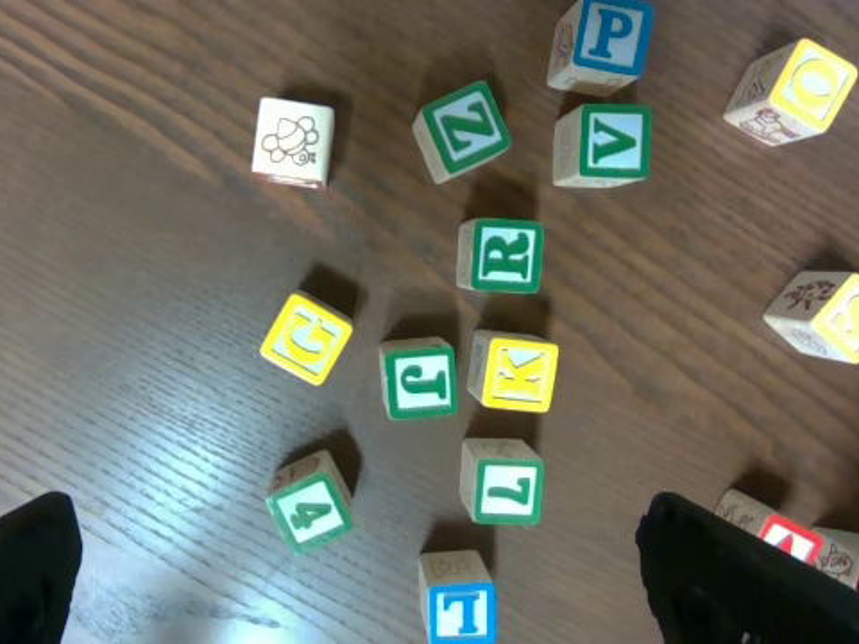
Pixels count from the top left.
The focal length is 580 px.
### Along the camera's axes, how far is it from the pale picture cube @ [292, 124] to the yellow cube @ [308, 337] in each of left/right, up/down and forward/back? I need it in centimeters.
right: 0.6 cm, down: 8.7 cm, forward: 0.9 cm

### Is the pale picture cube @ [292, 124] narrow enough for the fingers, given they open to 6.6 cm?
yep

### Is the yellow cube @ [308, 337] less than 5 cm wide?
yep

